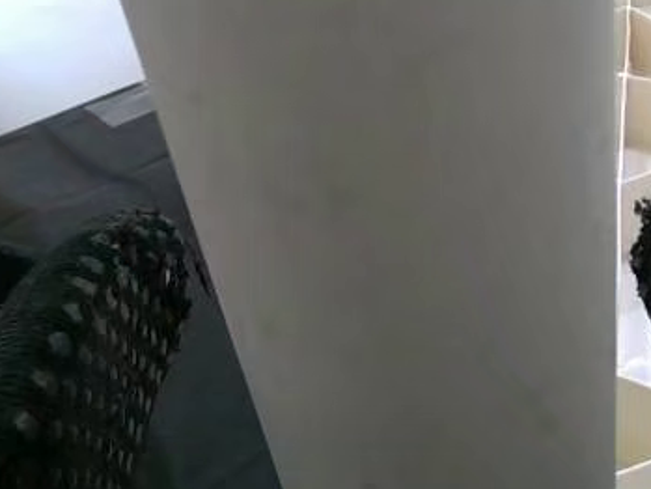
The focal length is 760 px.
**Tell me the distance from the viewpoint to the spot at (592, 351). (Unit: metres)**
About 0.091 m from the camera.

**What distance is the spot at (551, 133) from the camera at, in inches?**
Looks like 3.0 in.

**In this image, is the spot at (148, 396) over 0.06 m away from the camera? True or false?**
true

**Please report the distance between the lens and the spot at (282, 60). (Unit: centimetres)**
Maybe 6.4 cm.

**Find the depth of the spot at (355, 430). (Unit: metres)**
About 0.088 m.

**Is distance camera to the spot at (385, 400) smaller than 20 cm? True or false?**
true

